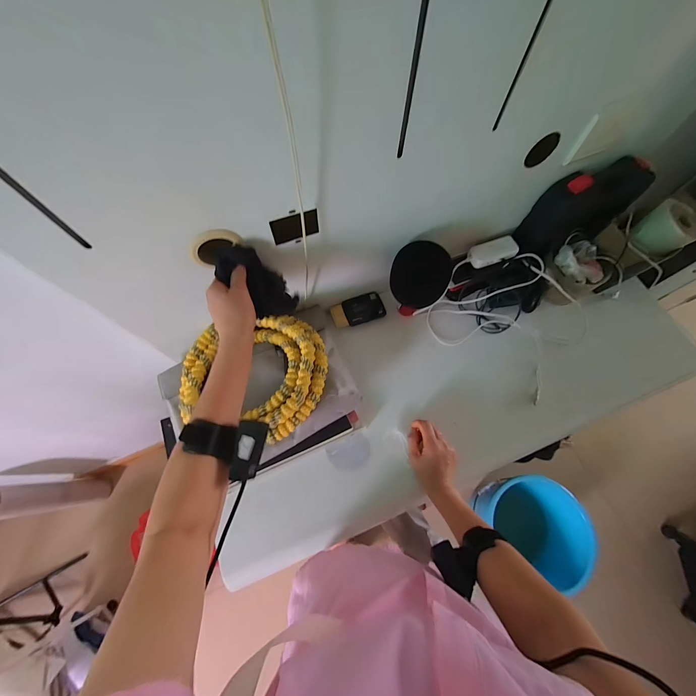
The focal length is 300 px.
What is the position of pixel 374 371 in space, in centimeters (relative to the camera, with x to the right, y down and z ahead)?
(5.6, 4.9, 63.8)

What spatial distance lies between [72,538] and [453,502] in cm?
153.9

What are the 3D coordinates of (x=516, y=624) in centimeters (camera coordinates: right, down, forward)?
(19.5, 32.1, 35.3)

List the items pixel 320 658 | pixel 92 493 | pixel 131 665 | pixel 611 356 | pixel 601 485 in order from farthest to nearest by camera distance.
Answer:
pixel 601 485 > pixel 92 493 > pixel 611 356 > pixel 131 665 > pixel 320 658

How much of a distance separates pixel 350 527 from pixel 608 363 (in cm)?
81.4

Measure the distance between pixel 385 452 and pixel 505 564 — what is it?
0.822 feet

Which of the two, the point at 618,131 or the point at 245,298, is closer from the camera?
the point at 245,298

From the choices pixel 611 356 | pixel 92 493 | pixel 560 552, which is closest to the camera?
pixel 611 356

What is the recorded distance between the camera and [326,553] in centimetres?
49.7

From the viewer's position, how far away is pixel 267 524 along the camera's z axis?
1.840ft

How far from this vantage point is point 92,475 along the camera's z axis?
48.17 inches

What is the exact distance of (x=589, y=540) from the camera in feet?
3.286

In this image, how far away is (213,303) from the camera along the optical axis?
0.409 meters

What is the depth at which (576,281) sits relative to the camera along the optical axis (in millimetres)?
680

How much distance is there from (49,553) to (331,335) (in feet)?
4.942

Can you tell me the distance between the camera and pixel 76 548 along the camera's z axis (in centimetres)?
119.7

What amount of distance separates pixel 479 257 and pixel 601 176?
0.943 ft

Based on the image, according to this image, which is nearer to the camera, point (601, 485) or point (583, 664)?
point (583, 664)

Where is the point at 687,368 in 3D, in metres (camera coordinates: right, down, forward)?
(0.749, 0.046, 0.671)

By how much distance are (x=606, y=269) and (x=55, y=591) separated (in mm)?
1997

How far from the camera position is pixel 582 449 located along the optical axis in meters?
1.600

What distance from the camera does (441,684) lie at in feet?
0.572

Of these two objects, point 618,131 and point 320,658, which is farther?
point 618,131
